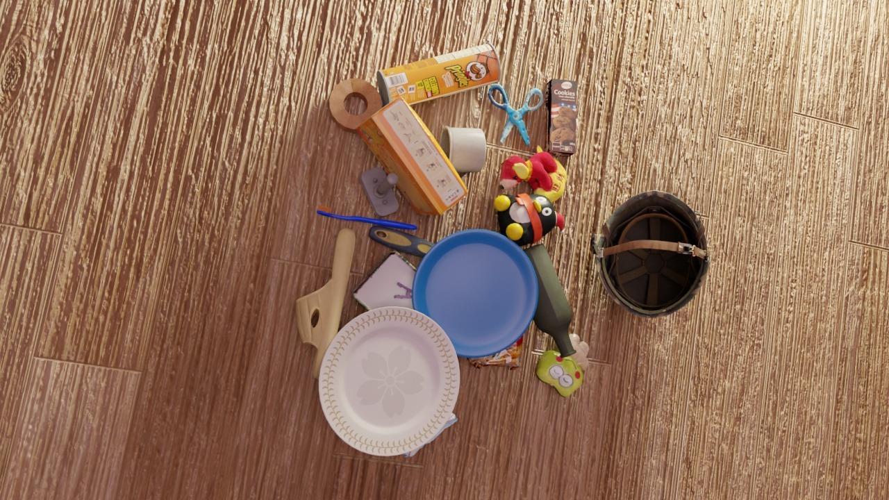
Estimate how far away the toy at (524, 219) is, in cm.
116.5
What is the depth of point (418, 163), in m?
1.055
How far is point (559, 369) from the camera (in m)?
1.165
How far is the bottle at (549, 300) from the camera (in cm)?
116.4
